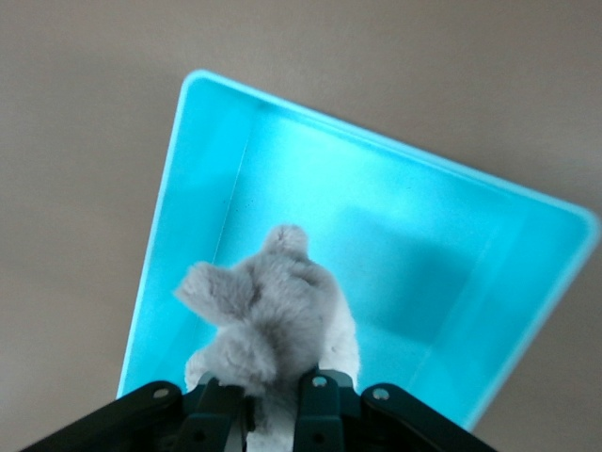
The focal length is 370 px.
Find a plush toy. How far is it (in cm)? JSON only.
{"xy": [278, 310], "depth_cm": 13.1}
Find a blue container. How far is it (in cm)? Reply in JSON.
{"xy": [452, 259], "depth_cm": 30.4}
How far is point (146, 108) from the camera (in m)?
0.333
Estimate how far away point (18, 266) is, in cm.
42.1
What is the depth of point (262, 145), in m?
0.316
